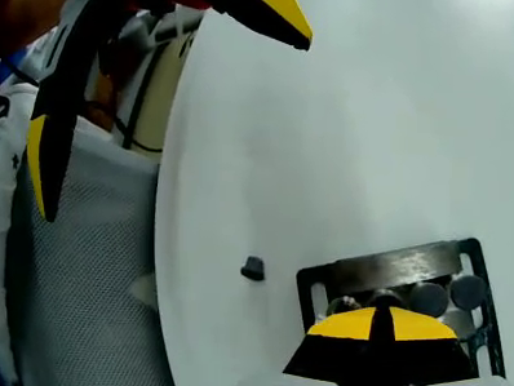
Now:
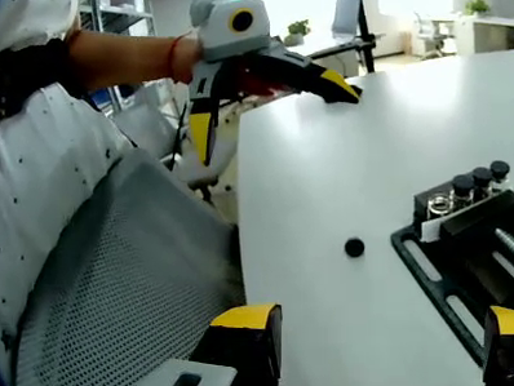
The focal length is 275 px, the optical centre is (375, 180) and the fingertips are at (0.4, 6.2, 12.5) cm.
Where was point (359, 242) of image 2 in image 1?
[260, 266]
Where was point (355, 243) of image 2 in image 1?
[256, 266]
